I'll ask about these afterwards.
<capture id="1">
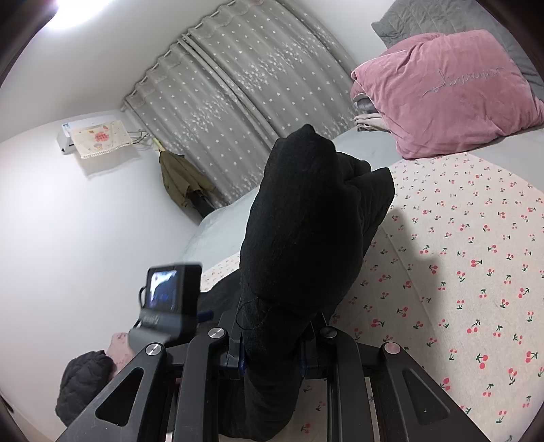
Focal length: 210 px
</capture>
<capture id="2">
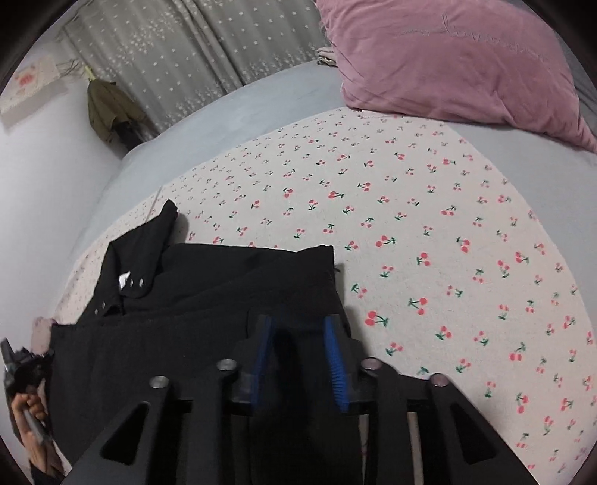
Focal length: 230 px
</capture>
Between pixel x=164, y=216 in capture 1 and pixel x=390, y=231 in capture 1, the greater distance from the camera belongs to pixel x=164, y=216 in capture 1.
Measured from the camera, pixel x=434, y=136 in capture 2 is 0.9 feet away.
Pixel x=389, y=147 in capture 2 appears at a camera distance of 0.9 feet.
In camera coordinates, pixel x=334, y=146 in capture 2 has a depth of 1.0 feet.
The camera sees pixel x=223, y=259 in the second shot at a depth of 0.8 feet.
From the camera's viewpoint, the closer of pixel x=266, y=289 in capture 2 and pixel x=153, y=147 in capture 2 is pixel x=266, y=289 in capture 2.
